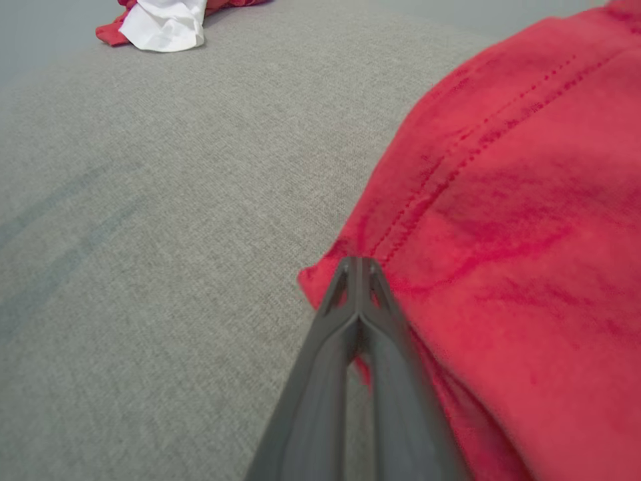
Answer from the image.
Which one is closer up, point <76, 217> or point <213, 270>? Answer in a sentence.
When point <76, 217> and point <213, 270> are compared by distance to the camera, the closer is point <213, 270>.
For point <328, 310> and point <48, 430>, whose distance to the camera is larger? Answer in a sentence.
Of point <328, 310> and point <48, 430>, the more remote from the camera is point <48, 430>.
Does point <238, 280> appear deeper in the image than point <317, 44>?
No.
